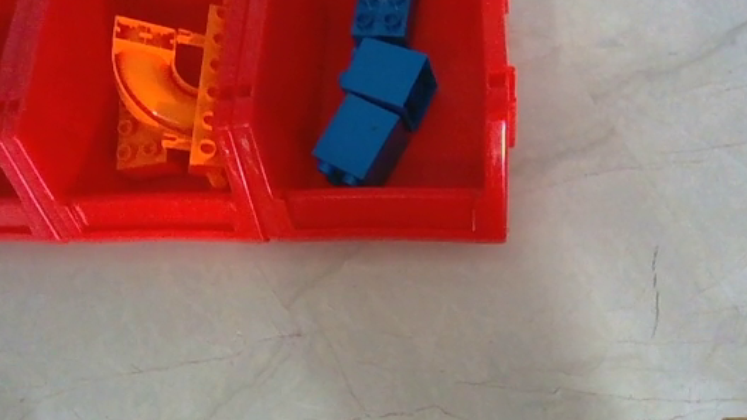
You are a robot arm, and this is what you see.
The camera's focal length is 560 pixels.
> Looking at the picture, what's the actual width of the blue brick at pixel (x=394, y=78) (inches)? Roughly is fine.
Approximately 2 inches.
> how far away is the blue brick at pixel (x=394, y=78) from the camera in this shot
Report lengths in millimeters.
Approximately 286 millimeters.
